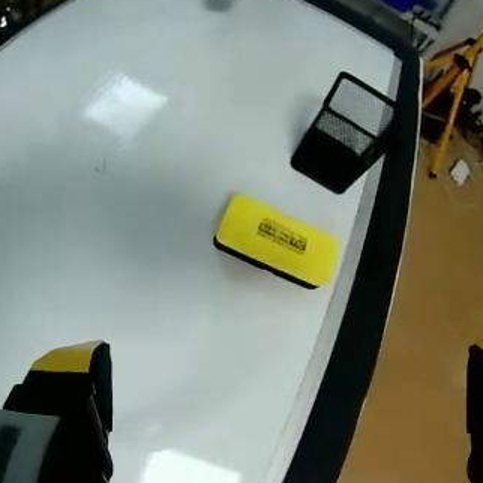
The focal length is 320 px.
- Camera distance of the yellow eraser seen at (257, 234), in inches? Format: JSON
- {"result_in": 10.8}
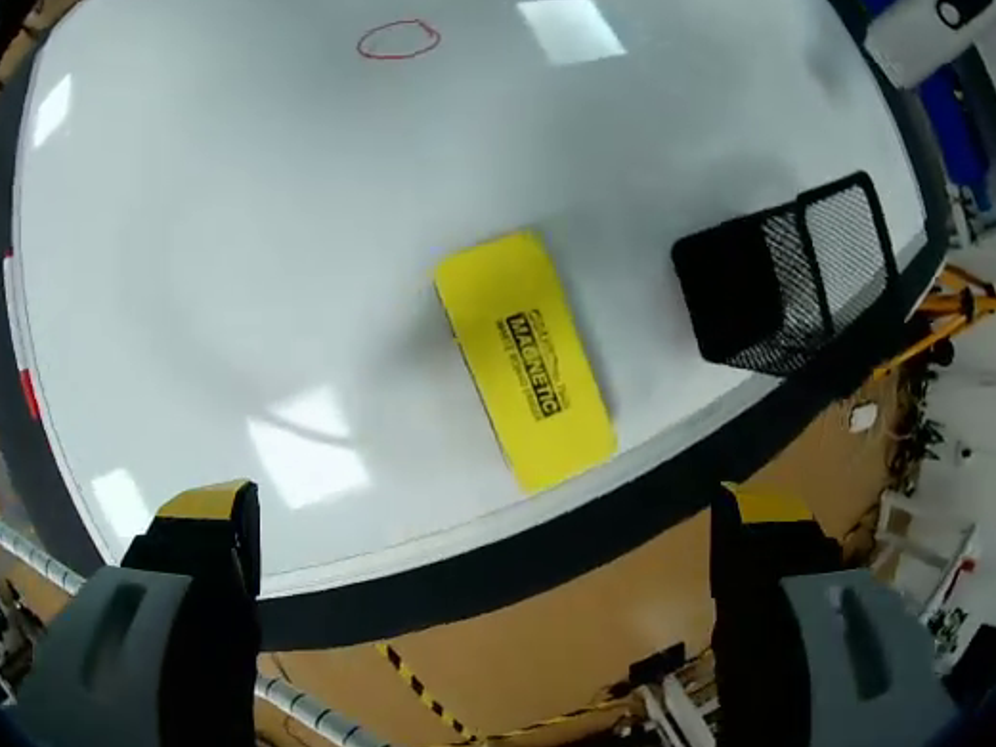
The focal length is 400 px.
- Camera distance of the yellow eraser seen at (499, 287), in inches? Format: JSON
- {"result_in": 6.5}
